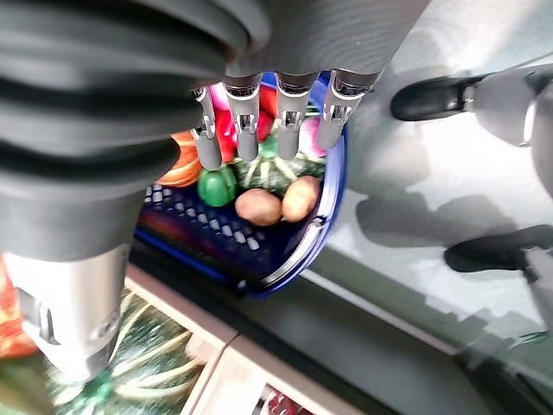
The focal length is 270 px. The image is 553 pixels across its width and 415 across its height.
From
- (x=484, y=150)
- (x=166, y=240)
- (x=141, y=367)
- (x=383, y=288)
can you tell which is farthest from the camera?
(x=383, y=288)

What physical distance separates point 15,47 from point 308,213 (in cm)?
44.1

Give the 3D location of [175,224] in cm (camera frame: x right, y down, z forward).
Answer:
(-16.0, 0.6, 50.0)

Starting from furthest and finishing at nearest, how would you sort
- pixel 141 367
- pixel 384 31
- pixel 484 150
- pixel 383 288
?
pixel 383 288, pixel 484 150, pixel 141 367, pixel 384 31

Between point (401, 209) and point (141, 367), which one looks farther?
point (401, 209)

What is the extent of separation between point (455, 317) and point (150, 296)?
0.716m

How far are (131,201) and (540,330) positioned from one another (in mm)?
908

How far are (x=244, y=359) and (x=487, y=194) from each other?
0.593 m

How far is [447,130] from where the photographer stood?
0.566 m

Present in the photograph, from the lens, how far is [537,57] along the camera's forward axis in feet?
1.573

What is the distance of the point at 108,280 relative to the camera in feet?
0.226

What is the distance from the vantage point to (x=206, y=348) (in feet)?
1.115

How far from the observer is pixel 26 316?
0.216 ft

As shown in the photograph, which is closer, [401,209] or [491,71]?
[491,71]

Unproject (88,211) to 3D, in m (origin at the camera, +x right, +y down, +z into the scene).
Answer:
(-0.036, -0.002, 0.056)

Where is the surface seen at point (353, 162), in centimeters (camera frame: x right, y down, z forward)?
(21.4, -13.7, 65.2)

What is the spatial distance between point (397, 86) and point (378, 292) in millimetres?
501

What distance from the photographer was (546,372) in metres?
0.640

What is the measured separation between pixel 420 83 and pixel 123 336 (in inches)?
25.95

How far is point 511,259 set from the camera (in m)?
0.519

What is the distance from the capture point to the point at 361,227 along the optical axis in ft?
2.296

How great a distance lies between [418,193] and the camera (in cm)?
62.3

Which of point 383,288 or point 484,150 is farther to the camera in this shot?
point 383,288
